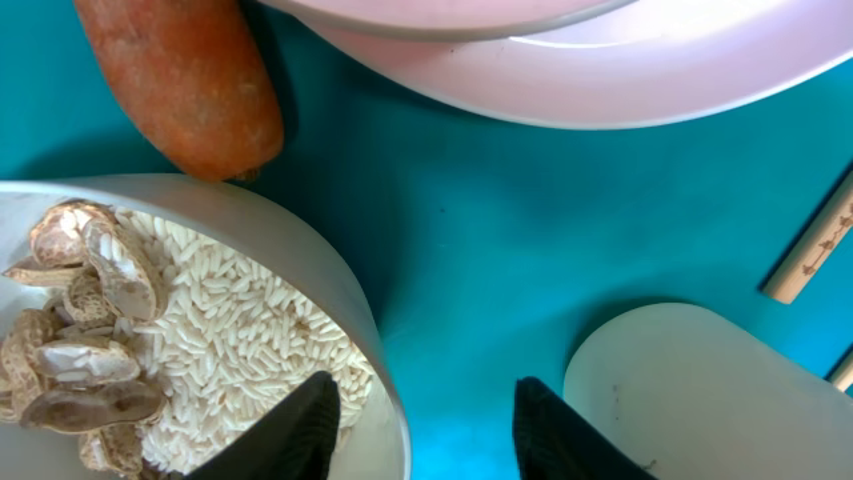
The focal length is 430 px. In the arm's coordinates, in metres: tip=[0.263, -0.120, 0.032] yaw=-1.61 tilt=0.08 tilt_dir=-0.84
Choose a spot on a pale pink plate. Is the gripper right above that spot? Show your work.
Pale pink plate: at (671, 60)
Where the gripper would land: (417, 305)
Error right in the image ≈ 0.054 m
Error up in the image ≈ 0.068 m
Image right, in the arm's axes = (cos(yaw), sin(yaw)) = (cos(-1.61), sin(-1.61)) = (-0.039, -0.999)
Image up, in the arm's axes = (-sin(yaw), cos(yaw)) = (0.999, -0.039)
Move = error right × image right + error up × image up = 0.054 × (-0.039, -0.999) + 0.068 × (0.999, -0.039) = (0.066, -0.057) m
New position = tip + move = (0.263, -0.120) + (0.066, -0.057) = (0.329, -0.177) m
Length of the move = √(0.066² + (-0.057)²) = 0.087 m
Lined up (within 0.02 m)? 0.087 ≥ 0.02, so no
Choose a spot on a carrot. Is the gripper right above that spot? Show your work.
Carrot: at (173, 46)
Where the gripper would land: (417, 305)
Error right in the image ≈ -0.043 m
Error up in the image ≈ 0.070 m
Image right, in the arm's axes = (cos(yaw), sin(yaw)) = (cos(-1.61), sin(-1.61)) = (-0.039, -0.999)
Image up, in the arm's axes = (-sin(yaw), cos(yaw)) = (0.999, -0.039)
Move = error right × image right + error up × image up = -0.043 × (-0.039, -0.999) + 0.070 × (0.999, -0.039) = (0.072, 0.040) m
New position = tip + move = (0.263, -0.120) + (0.072, 0.040) = (0.335, -0.080) m
Length of the move = √(0.072² + 0.040²) = 0.082 m
Lined up (within 0.02 m)? 0.082 ≥ 0.02, so no
